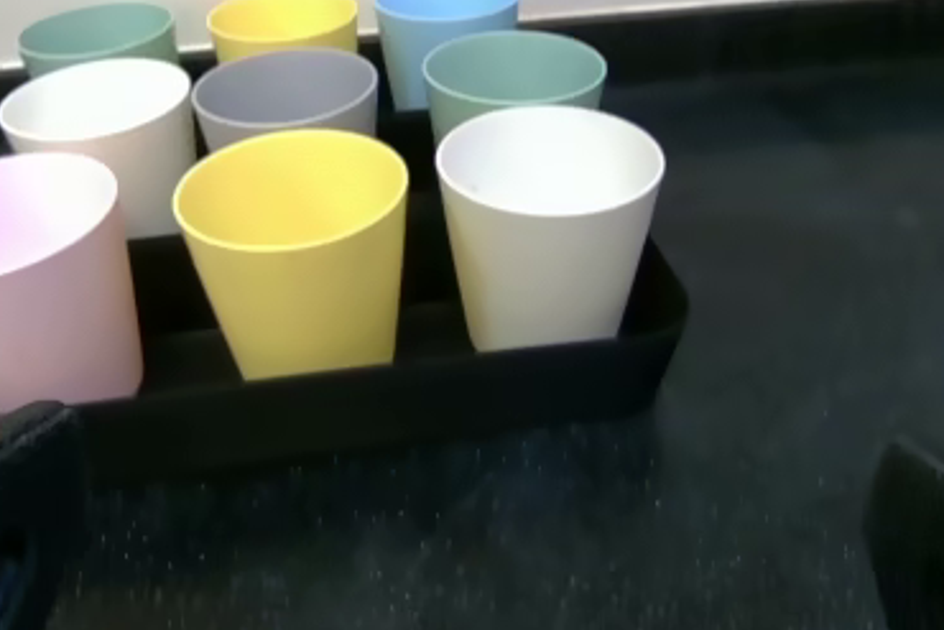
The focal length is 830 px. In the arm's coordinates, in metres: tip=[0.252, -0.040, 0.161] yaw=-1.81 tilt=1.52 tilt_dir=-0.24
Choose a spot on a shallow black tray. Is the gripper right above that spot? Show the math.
Shallow black tray: pixel (399, 391)
Spot straight below the gripper: below the picture
Error right in the picture: about -0.023 m
Error up in the picture: about 0.134 m
Picture right, in the arm's axes = (cos(yaw), sin(yaw)) = (cos(-1.81), sin(-1.81)) = (-0.237, -0.972)
Picture up, in the arm's axes = (-sin(yaw), cos(yaw)) = (0.972, -0.237)
Move = error right * picture right + error up * picture up = -0.023 * (-0.237, -0.972) + 0.134 * (0.972, -0.237) = (0.136, -0.009) m
Goal = tip + move = (0.252, -0.040) + (0.136, -0.009) = (0.388, -0.049) m
Distance to move = sqrt(0.136^2 + (-0.009)^2) = 0.136 m
Lined up (within 0.02 m)? 0.136 >= 0.02, so no
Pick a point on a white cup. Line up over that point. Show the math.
White cup: pixel (547, 225)
Spot straight below the gripper: below the picture
Error right in the picture: about 0.022 m
Error up in the picture: about 0.150 m
Picture right, in the arm's axes = (cos(yaw), sin(yaw)) = (cos(-1.81), sin(-1.81)) = (-0.237, -0.972)
Picture up, in the arm's axes = (-sin(yaw), cos(yaw)) = (0.972, -0.237)
Move = error right * picture right + error up * picture up = 0.022 * (-0.237, -0.972) + 0.150 * (0.972, -0.237) = (0.141, -0.057) m
Goal = tip + move = (0.252, -0.040) + (0.141, -0.057) = (0.393, -0.097) m
Distance to move = sqrt(0.141^2 + (-0.057)^2) = 0.152 m
Lined up already (within 0.02 m)? 0.152 >= 0.02, so no
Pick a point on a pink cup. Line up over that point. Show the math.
Pink cup: pixel (6, 276)
Spot straight below the gripper: below the picture
Error right in the picture: about -0.131 m
Error up in the picture: about 0.119 m
Picture right, in the arm's axes = (cos(yaw), sin(yaw)) = (cos(-1.81), sin(-1.81)) = (-0.237, -0.972)
Picture up, in the arm's axes = (-sin(yaw), cos(yaw)) = (0.972, -0.237)
Move = error right * picture right + error up * picture up = -0.131 * (-0.237, -0.972) + 0.119 * (0.972, -0.237) = (0.147, 0.099) m
Goal = tip + move = (0.252, -0.040) + (0.147, 0.099) = (0.399, 0.059) m
Distance to move = sqrt(0.147^2 + 0.099^2) = 0.177 m
Lined up already (within 0.02 m)? 0.177 >= 0.02, so no
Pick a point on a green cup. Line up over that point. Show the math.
Green cup: pixel (514, 80)
Spot straight below the gripper: below the picture
Error right in the picture: about 0.016 m
Error up in the picture: about 0.291 m
Picture right, in the arm's axes = (cos(yaw), sin(yaw)) = (cos(-1.81), sin(-1.81)) = (-0.237, -0.972)
Picture up, in the arm's axes = (-sin(yaw), cos(yaw)) = (0.972, -0.237)
Move = error right * picture right + error up * picture up = 0.016 * (-0.237, -0.972) + 0.291 * (0.972, -0.237) = (0.279, -0.085) m
Goal = tip + move = (0.252, -0.040) + (0.279, -0.085) = (0.531, -0.125) m
Distance to move = sqrt(0.279^2 + (-0.085)^2) = 0.292 m
Lined up already (within 0.02 m)? 0.292 >= 0.02, so no
